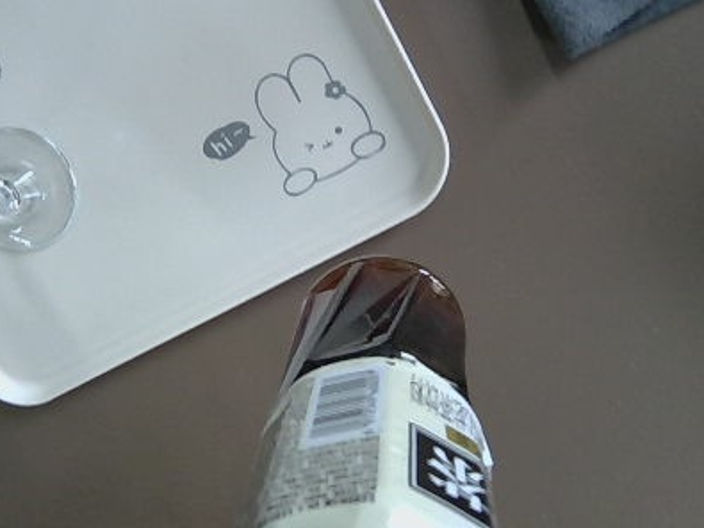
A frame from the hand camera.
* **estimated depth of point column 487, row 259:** 45.3 centimeters
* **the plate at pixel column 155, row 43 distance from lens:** 42.2 centimeters
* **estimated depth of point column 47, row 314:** 47.2 centimeters
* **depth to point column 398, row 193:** 44.1 centimeters
